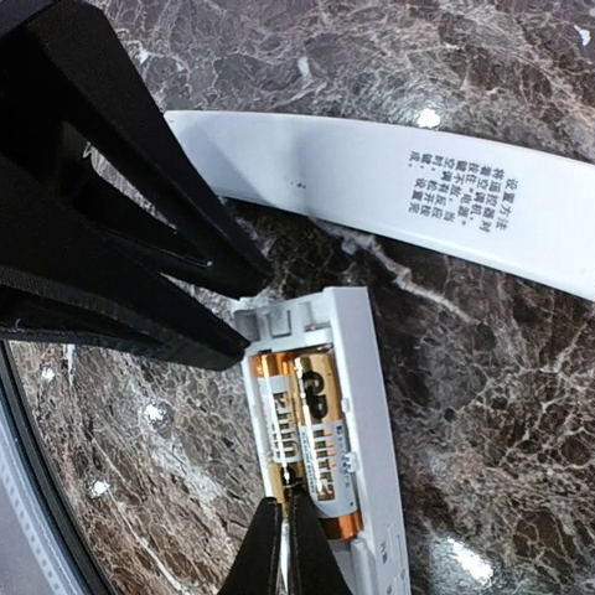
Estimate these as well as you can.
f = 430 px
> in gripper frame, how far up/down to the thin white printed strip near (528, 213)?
69 mm up
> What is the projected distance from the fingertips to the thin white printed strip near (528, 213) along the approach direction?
~18 mm
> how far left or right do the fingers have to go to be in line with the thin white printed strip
52 mm right
